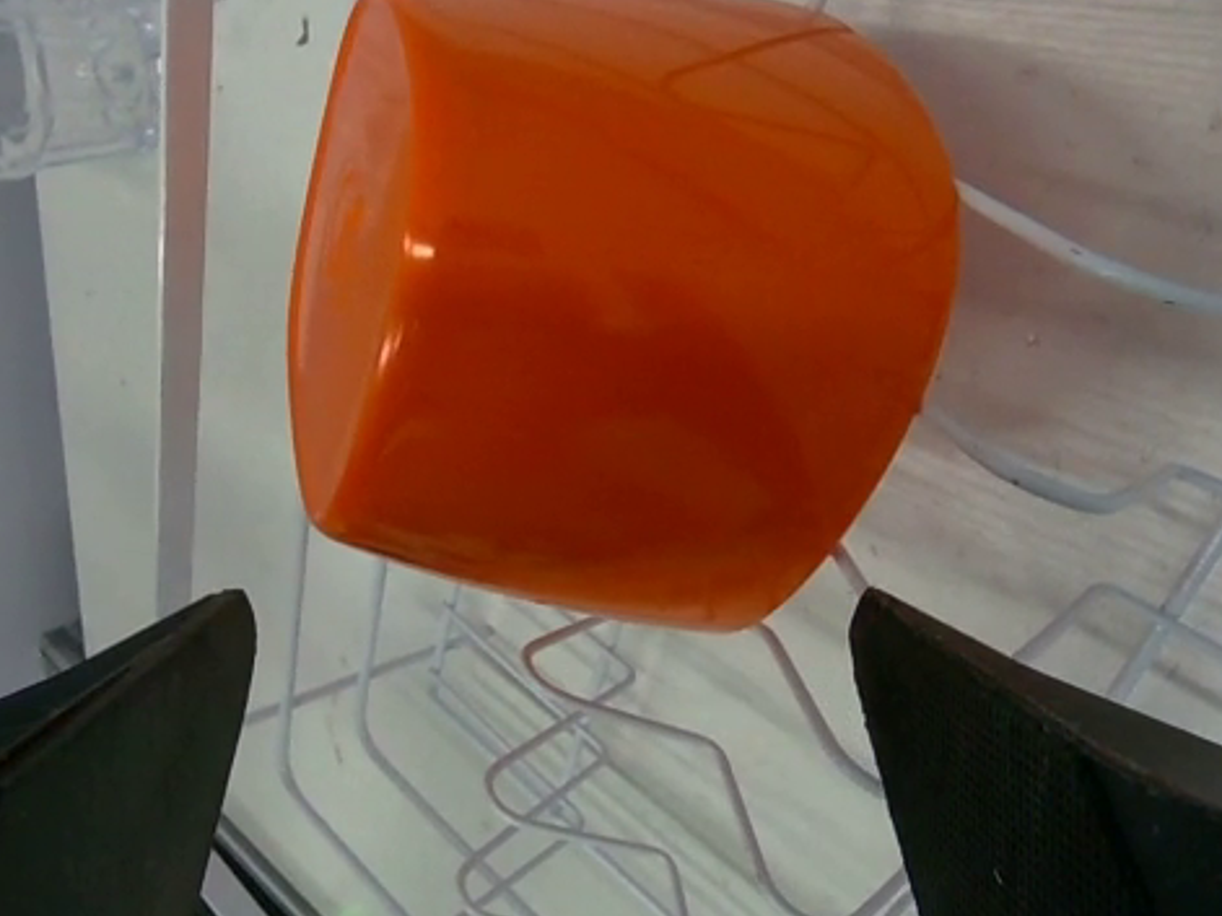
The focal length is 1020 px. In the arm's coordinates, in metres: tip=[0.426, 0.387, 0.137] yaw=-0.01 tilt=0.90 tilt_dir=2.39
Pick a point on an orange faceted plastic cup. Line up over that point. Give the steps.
Orange faceted plastic cup: at (623, 276)
Going straight down, the gripper lands at: (619, 544)
Gap right in the picture ~ 0.009 m
Gap up in the picture ~ 0.044 m
Picture right, in the arm's axes = (cos(yaw), sin(yaw)) = (cos(-0.01), sin(-0.01)) = (1.000, -0.010)
Picture up, in the arm's axes = (-sin(yaw), cos(yaw)) = (0.010, 1.000)
Move = gap right * picture right + gap up * picture up = 0.009 * (1.000, -0.010) + 0.044 * (0.010, 1.000) = (0.009, 0.044) m
Target = tip + move = (0.426, 0.387) + (0.009, 0.044) = (0.435, 0.431) m
Distance to move = sqrt(0.009**2 + 0.044**2) = 0.045 m
Lined up already (within 0.02 m)? 0.045 >= 0.02, so no
